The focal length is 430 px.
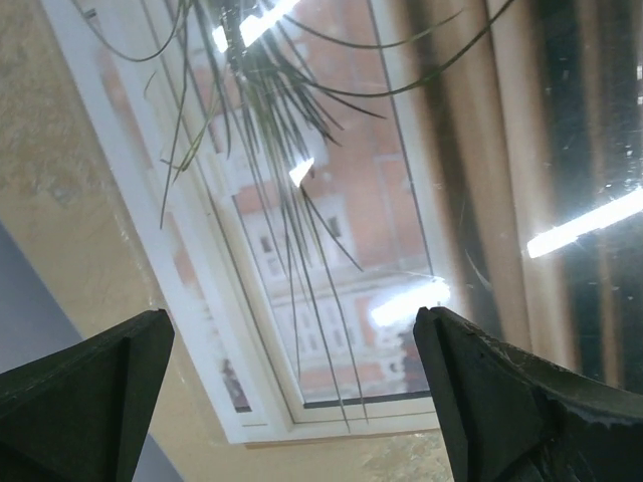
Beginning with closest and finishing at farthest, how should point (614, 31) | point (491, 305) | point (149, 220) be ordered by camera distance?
point (614, 31), point (491, 305), point (149, 220)

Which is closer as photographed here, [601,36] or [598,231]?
[601,36]

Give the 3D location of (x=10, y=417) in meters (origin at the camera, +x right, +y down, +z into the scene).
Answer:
(-0.052, 0.029, 0.071)

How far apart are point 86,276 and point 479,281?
0.829ft

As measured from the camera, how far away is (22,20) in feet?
0.792

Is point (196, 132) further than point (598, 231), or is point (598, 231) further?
point (196, 132)

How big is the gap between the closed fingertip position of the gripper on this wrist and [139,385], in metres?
0.053

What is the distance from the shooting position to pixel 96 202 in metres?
0.271

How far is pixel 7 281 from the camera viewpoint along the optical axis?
1.016ft

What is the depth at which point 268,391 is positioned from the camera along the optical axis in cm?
28.9

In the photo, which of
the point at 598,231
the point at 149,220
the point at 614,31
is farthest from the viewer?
the point at 149,220

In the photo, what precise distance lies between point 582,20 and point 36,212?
1.071ft

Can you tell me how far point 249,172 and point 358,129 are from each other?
2.57 inches

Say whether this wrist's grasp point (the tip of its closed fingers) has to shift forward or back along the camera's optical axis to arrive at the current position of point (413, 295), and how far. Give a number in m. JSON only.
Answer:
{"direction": "forward", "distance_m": 0.098}

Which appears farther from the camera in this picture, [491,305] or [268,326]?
[268,326]

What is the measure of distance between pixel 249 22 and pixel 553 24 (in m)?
0.142

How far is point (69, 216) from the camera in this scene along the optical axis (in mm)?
279

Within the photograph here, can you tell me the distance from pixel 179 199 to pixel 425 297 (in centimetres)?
15.6

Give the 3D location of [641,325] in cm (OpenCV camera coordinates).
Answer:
(16.9, 4.5, 22.6)

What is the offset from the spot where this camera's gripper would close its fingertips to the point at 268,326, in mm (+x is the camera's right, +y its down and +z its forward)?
(-25, 28, 125)

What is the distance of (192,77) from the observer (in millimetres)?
233

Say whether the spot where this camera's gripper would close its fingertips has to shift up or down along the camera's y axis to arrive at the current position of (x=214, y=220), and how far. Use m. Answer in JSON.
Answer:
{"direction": "up", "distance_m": 0.039}

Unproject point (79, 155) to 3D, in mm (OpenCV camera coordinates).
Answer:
(-148, -53, 262)

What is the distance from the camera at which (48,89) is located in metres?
0.252

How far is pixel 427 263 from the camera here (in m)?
0.238

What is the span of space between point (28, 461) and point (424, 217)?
19.6cm

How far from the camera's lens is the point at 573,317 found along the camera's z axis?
232mm
